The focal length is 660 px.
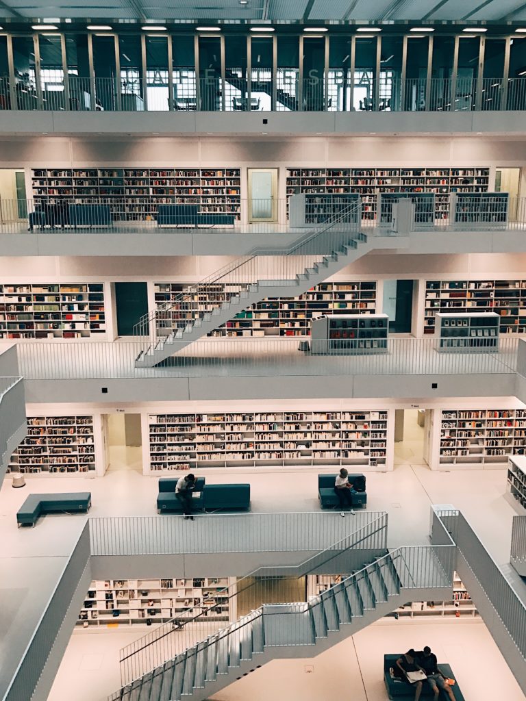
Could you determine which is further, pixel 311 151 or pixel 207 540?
pixel 311 151

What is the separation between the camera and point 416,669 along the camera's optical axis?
34.1ft

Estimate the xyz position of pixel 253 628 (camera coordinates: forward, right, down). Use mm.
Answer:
(9992, -139, 4183)

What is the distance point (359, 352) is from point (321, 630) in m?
5.80

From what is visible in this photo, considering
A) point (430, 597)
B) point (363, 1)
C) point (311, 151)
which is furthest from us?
point (311, 151)

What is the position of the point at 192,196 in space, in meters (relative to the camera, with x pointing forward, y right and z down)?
(14.90, -1.58, -3.45)

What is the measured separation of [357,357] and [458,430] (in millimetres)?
2716

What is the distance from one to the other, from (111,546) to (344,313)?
7290 millimetres

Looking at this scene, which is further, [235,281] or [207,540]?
[235,281]

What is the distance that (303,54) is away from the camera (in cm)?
1453

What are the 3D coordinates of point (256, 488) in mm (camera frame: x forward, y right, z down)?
(13125, -129, 2730)

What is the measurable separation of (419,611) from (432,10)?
37.7 feet

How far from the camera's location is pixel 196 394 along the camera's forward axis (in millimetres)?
12383

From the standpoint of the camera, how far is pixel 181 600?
12172 mm

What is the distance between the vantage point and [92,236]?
42.6ft

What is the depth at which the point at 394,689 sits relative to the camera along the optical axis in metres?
10.5

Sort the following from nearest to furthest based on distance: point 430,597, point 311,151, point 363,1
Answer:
point 430,597 < point 363,1 < point 311,151

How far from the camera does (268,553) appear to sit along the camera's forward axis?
10.8 meters

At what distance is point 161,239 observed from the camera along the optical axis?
13102 mm

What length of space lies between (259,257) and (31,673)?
939 cm

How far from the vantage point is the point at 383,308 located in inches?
613

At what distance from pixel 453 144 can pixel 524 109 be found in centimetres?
175
